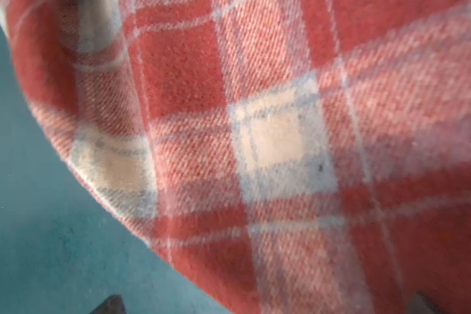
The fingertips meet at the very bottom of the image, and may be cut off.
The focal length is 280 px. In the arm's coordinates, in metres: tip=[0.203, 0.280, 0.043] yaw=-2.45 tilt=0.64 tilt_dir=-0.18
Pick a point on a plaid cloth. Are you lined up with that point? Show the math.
Plaid cloth: pixel (347, 97)
Where the gripper would land if lowered vertically: (279, 286)
Error right in the picture ≈ 0.026 m
Error up in the picture ≈ 0.068 m
Picture right, in the arm's axes = (cos(yaw), sin(yaw)) = (cos(-2.45), sin(-2.45)) = (-0.770, -0.638)
Picture up, in the arm's axes = (-sin(yaw), cos(yaw)) = (0.638, -0.770)
Move = error right · picture right + error up · picture up = 0.026 · (-0.770, -0.638) + 0.068 · (0.638, -0.770) = (0.023, -0.069) m
Goal = tip + move = (0.203, 0.280) + (0.023, -0.069) = (0.226, 0.211) m
Distance to move = √(0.023² + (-0.069)²) = 0.073 m
Lined up (within 0.02 m)? 0.073 ≥ 0.02, so no
